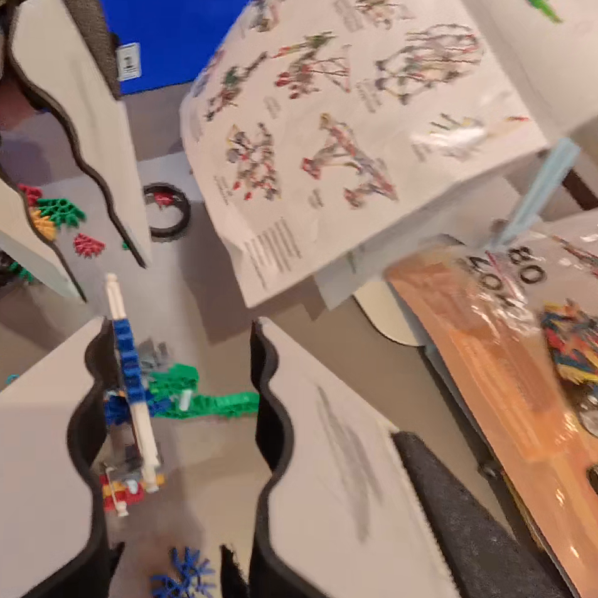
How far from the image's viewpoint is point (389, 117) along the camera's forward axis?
25.8 centimetres

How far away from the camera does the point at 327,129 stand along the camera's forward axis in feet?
0.884

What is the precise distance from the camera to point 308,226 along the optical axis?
0.264 meters

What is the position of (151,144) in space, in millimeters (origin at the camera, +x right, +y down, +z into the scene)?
(-124, -123, 416)

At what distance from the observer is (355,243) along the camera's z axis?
0.252 meters

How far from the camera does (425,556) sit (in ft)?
0.237

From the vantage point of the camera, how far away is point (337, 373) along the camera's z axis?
35.1 centimetres

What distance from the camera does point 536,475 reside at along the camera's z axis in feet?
1.052

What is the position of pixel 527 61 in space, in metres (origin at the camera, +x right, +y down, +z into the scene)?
(0.087, -0.094, 0.253)

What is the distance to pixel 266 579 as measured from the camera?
69mm

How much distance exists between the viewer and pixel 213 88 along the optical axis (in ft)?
1.023

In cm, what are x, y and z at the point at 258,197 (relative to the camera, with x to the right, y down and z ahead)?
(-2.5, -5.1, 27.9)
